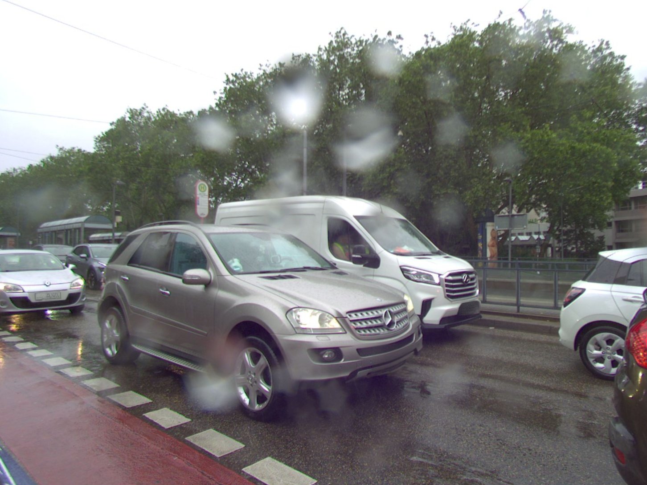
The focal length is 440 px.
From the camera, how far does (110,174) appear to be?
6656 cm

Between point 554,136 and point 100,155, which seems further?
point 100,155

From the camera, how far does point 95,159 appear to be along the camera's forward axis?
2379 inches

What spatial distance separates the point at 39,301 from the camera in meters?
9.46

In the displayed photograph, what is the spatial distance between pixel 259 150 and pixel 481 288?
42192mm

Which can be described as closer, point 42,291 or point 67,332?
point 67,332

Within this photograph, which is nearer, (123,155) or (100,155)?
(123,155)

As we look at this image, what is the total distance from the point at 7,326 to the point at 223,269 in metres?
7.19

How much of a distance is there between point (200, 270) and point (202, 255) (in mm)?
208

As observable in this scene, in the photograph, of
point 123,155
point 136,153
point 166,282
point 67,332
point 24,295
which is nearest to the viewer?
point 166,282

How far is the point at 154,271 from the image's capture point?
5214 mm

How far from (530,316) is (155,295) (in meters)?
6.62

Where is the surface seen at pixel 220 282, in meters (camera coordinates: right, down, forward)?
(-0.99, 0.38, 4.39)

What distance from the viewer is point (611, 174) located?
90.2 ft

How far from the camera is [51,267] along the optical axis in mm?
11733

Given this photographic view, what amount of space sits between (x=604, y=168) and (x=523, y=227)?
1292 centimetres

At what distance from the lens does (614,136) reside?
2904 cm

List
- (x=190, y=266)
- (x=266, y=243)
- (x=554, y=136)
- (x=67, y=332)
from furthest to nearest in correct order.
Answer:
(x=554, y=136)
(x=67, y=332)
(x=266, y=243)
(x=190, y=266)

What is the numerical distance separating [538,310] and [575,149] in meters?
25.5

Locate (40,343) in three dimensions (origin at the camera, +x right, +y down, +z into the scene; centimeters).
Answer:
(-576, 200, 947)

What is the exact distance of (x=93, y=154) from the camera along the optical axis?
71858mm

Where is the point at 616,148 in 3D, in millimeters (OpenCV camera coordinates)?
(20265, -6334, 29558)

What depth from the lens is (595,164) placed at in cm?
2787
